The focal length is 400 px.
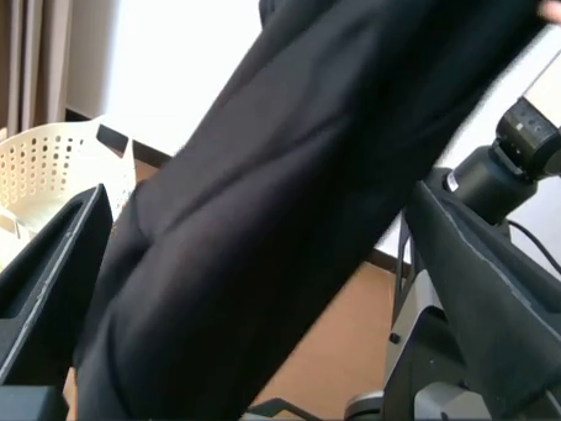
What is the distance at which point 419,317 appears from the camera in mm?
419

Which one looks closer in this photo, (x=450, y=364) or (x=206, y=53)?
(x=450, y=364)

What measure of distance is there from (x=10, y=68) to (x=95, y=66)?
26.3 centimetres

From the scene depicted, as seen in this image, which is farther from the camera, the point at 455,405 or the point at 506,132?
the point at 506,132

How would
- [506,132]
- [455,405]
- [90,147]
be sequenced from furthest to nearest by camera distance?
[90,147]
[506,132]
[455,405]

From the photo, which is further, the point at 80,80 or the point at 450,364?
the point at 80,80

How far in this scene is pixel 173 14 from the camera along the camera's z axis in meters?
1.157

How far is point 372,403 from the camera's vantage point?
17.82 inches

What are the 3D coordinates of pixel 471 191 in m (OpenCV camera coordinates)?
(0.235, -0.023, 0.528)

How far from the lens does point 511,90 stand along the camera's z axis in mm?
1193

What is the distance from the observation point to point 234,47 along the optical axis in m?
1.211

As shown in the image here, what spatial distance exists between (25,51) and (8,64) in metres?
0.081

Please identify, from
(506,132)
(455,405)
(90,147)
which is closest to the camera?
(455,405)

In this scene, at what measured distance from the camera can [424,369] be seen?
1.329 ft

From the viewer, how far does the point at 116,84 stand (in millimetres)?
1313

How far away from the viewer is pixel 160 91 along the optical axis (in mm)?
1327

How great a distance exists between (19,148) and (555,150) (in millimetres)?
1138

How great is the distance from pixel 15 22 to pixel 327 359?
4.453 feet

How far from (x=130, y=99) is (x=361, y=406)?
1.246 meters

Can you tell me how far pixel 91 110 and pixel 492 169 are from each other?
133.2 centimetres

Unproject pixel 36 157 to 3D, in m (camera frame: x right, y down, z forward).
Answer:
(-0.697, -0.153, 1.066)

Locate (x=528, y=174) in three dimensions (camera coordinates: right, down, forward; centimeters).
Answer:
(27.9, -4.1, 49.0)

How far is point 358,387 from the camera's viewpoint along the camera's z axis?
1309 mm
